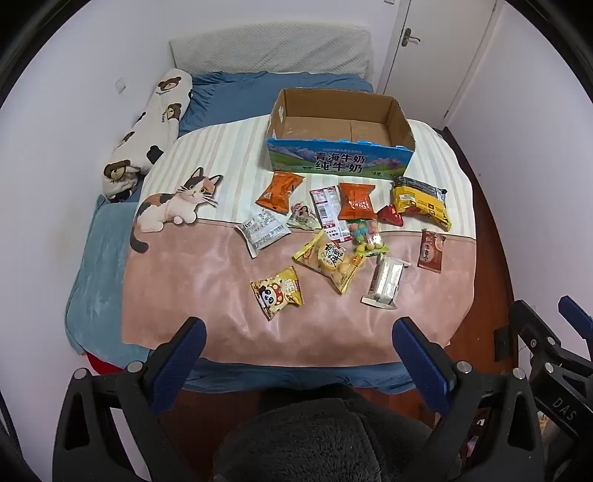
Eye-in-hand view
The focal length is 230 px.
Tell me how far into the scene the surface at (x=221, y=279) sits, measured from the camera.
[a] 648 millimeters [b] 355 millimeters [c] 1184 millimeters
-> b
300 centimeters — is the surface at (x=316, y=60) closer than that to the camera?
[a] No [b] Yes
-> b
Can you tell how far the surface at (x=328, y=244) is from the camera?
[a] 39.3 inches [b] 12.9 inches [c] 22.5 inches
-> b
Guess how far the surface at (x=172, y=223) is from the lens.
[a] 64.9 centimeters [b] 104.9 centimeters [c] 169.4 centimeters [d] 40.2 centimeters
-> d
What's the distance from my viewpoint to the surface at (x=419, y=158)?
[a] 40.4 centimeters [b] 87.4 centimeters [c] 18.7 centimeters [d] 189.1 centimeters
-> a
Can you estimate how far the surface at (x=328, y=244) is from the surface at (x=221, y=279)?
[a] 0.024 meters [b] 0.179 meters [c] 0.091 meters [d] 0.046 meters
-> b
